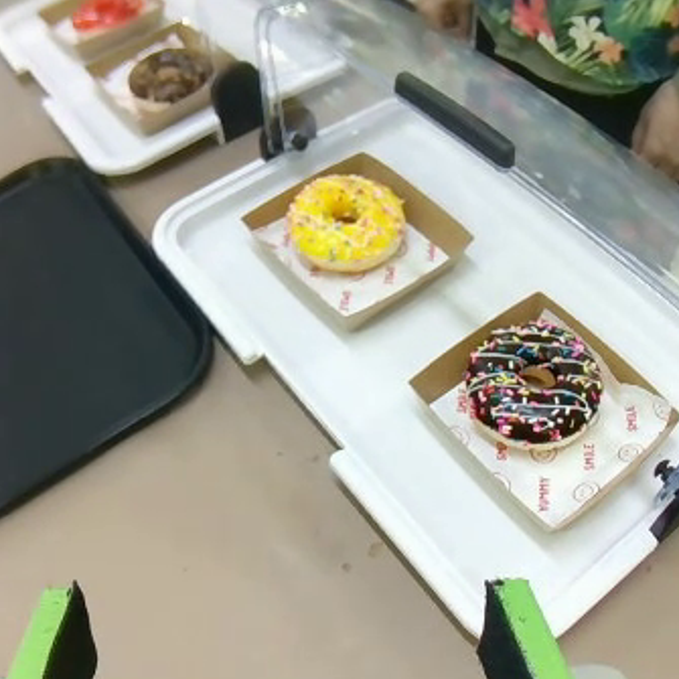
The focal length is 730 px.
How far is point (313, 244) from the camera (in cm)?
56.4
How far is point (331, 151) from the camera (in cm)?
65.3
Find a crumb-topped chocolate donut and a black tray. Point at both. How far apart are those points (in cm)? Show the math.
Crumb-topped chocolate donut: pixel (546, 412), depth ≈ 46.3 cm
Black tray: pixel (33, 333), depth ≈ 57.7 cm
Difference in the image plane ≈ 39.2 cm
Depth difference = 57.7 - 46.3 = 11.4 cm
Total distance = √(difference in the image plane² + depth difference²) = √(39.2² + 11.4²) = 40.8 cm
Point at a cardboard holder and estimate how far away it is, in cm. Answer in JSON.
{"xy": [428, 219], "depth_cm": 58.6}
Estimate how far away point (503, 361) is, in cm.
48.2
